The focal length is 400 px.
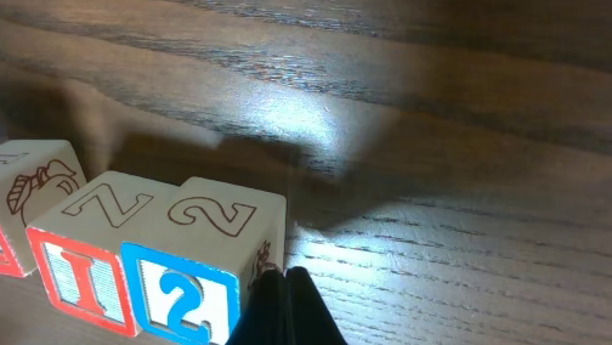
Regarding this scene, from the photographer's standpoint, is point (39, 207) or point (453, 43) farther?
point (39, 207)

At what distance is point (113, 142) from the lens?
11.0 cm

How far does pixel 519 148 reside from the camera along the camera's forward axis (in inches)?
3.11

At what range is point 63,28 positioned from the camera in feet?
0.314

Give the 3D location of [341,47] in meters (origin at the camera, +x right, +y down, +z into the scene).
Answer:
(0.007, -0.025, 0.079)

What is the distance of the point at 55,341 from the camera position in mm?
183

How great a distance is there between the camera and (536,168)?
0.080 metres

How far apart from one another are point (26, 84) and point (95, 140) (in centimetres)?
2.6

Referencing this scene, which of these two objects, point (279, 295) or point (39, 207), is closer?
point (279, 295)

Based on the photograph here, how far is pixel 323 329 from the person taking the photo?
2.68 inches

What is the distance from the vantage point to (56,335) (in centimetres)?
18.0

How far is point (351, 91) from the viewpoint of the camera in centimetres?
8.3

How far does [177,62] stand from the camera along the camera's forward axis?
9.1cm

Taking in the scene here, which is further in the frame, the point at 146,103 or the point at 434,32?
the point at 146,103

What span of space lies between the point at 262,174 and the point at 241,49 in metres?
0.031

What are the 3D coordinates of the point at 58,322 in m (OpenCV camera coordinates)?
(-0.112, 0.068, 0.173)

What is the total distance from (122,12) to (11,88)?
0.170ft

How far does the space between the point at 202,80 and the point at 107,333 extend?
0.425 feet

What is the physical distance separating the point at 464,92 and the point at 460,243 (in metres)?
0.036

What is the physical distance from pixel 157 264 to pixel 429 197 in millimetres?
60

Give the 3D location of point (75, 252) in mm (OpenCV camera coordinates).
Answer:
(-52, 18, 87)
